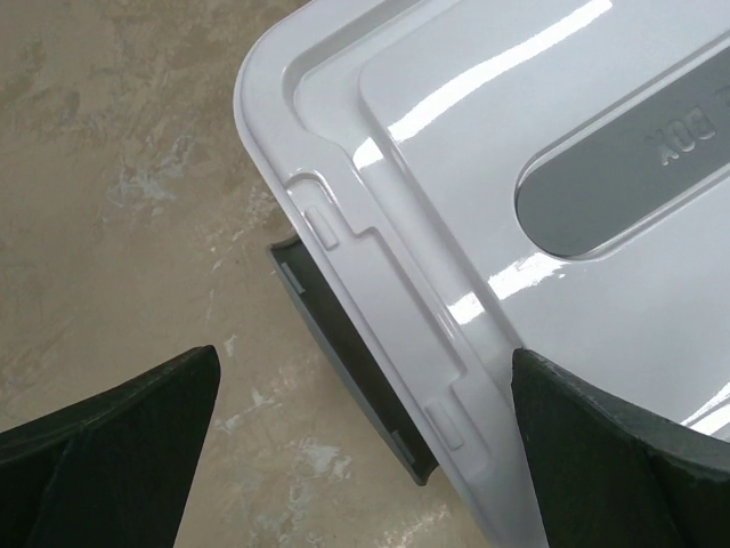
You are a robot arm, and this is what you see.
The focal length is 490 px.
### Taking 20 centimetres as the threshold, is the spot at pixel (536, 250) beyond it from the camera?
no

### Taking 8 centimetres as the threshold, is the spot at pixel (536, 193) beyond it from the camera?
yes

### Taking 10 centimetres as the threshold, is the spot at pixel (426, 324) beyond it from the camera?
yes

